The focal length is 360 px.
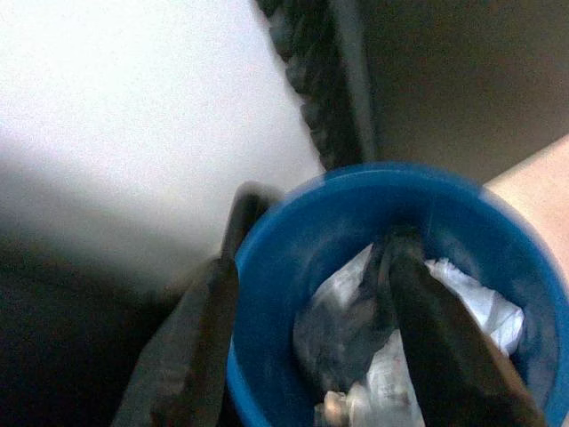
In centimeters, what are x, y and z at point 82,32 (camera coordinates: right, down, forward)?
(-17.0, -15.1, 30.5)

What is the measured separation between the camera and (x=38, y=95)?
32.6 cm

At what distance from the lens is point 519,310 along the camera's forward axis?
1.217 ft

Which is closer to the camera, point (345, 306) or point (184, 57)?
point (184, 57)

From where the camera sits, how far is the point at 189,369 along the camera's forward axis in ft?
0.208

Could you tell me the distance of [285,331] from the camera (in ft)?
1.641

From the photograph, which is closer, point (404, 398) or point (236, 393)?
point (236, 393)

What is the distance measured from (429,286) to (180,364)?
5.6 centimetres

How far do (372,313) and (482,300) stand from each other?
122 millimetres

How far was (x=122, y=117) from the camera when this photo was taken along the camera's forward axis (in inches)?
15.01

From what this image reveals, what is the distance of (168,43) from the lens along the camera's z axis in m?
0.343

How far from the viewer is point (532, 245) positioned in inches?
12.81

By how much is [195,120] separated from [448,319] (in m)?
0.400

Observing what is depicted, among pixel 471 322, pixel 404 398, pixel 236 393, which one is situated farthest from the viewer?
pixel 404 398

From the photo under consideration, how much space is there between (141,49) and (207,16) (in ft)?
0.225

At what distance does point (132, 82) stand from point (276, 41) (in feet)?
0.485

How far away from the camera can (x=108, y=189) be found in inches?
17.75

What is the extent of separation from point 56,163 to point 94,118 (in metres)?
0.070

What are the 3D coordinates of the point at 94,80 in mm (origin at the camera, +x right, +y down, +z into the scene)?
(-177, -123, 339)

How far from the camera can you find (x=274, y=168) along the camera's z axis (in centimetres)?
55.4

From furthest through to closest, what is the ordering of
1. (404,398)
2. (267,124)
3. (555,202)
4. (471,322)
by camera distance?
(555,202) → (267,124) → (404,398) → (471,322)

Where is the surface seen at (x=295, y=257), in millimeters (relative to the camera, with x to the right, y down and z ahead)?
(14, 60, 480)

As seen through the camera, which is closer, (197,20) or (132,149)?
(197,20)
